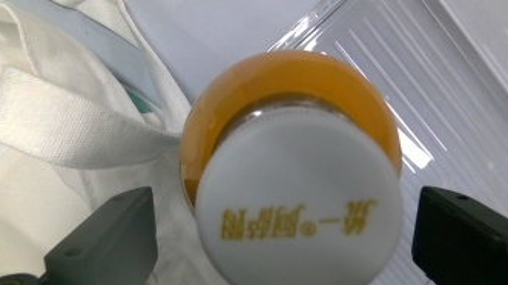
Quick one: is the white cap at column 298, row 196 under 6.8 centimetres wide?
yep
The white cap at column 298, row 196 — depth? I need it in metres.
0.05 metres
